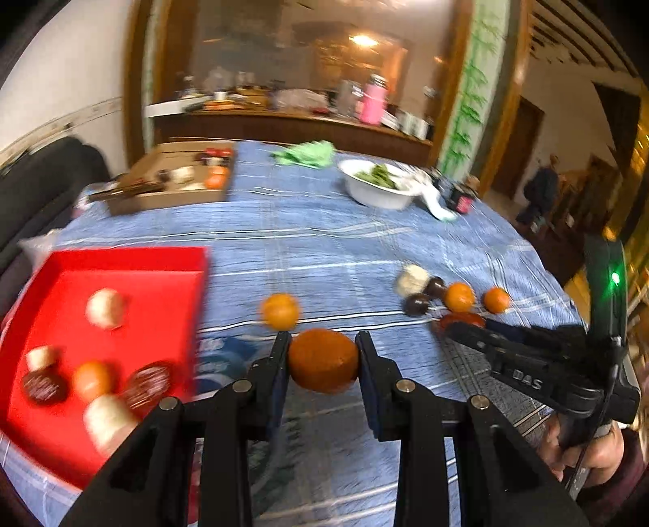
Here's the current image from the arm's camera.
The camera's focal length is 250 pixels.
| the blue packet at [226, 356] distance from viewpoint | 179 millimetres |
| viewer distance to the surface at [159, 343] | 171 millimetres |
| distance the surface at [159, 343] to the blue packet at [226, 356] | 63 millimetres |
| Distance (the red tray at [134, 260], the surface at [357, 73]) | 1025 millimetres |
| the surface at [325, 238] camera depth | 320 millimetres |
